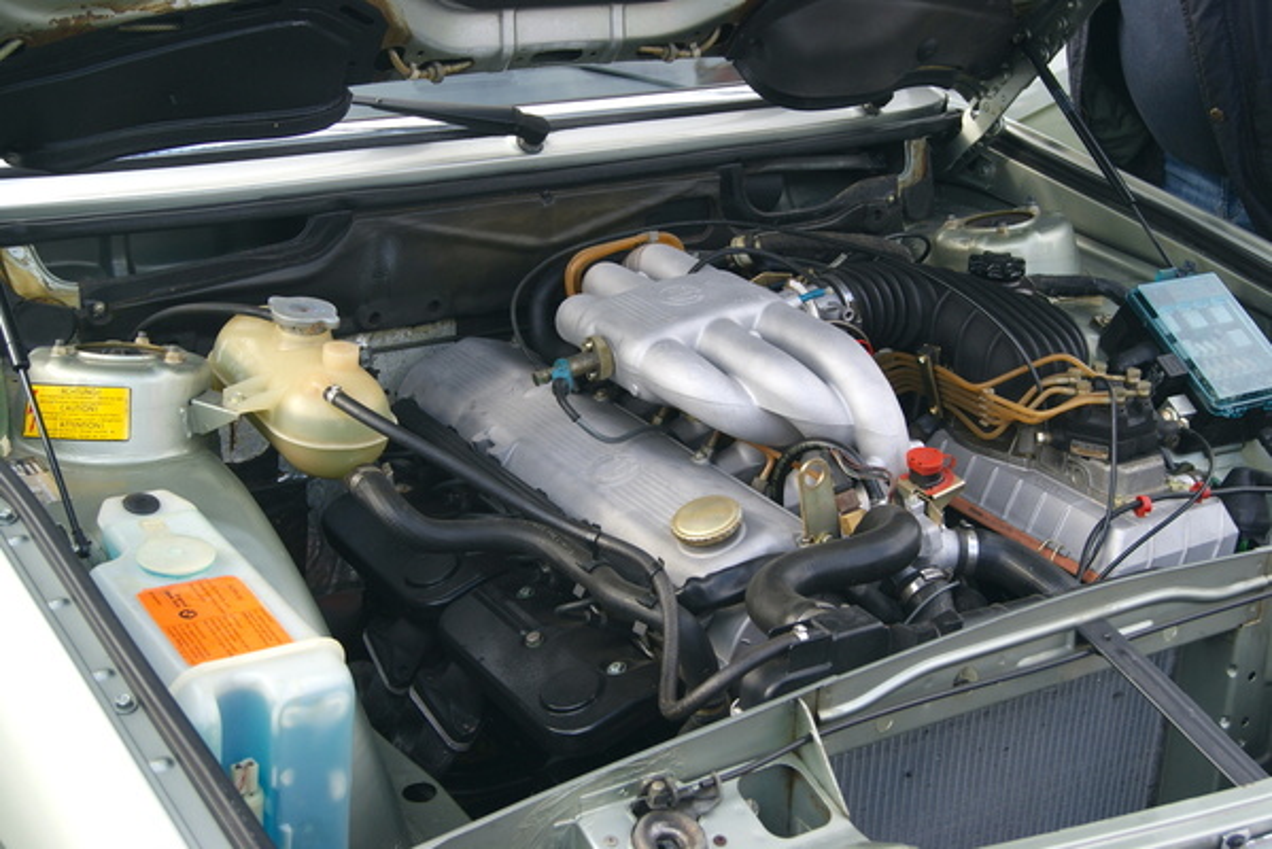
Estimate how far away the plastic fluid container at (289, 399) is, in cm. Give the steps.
Endpoints: (272, 296), (366, 465)
True size ≈ 18.2 cm
Apparent size = sqrt((366 - 272)^2 + (465 - 296)^2) = 193 px
Focal length ≈ 1840 px
Depth = focal length * true size / apparent size = 1840 * 18.2 / 193 = 173.5 cm
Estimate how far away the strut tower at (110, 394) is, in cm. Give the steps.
Endpoints: (32, 382), (212, 382)
True size ≈ 16.1 cm
Apparent size = 212 - 32 = 180 px
Depth = focal length * true size / apparent size = 1840 * 16.1 / 180 = 164.6 cm
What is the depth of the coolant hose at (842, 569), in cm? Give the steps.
Endpoints: (747, 612), (919, 523)
True size ≈ 16.9 cm
Apparent size = sqrt((919 - 747)^2 + (612 - 523)^2) = 194 px
Depth = focal length * true size / apparent size = 1840 * 16.9 / 194 = 160.3 cm
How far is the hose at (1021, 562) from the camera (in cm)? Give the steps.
Endpoints: (960, 538), (1077, 585)
True size ≈ 11.5 cm
Apparent size = sqrt((1077 - 960)^2 + (585 - 538)^2) = 126 px
Depth = focal length * true size / apparent size = 1840 * 11.5 / 126 = 167.9 cm
